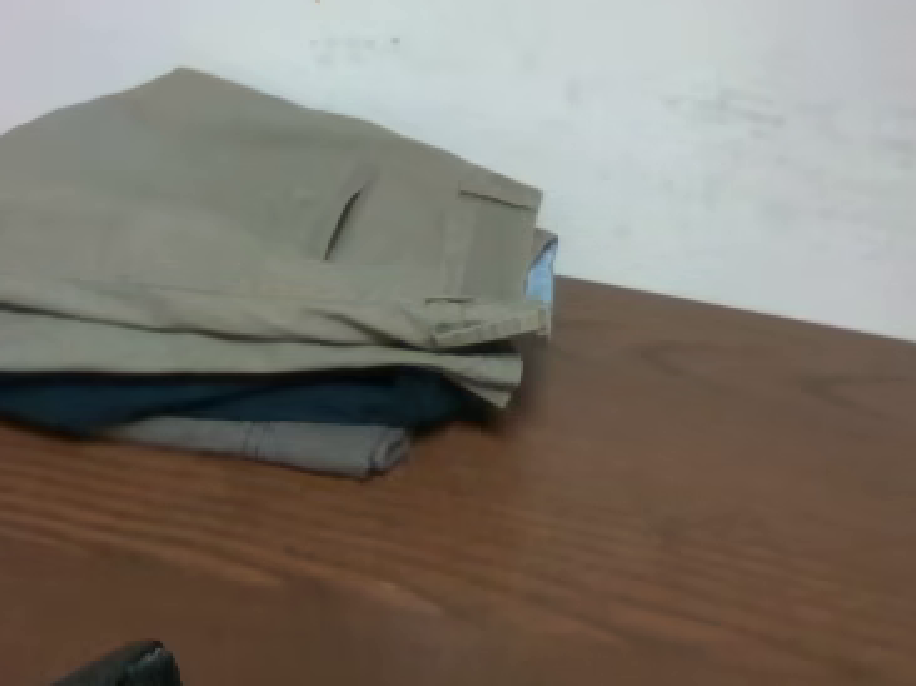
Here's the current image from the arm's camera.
### am i left of the navy garment at 188,401
(yes/no)
no

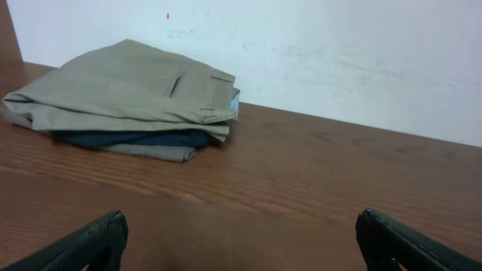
### am i left of the navy garment at 129,138
(yes/no)
no

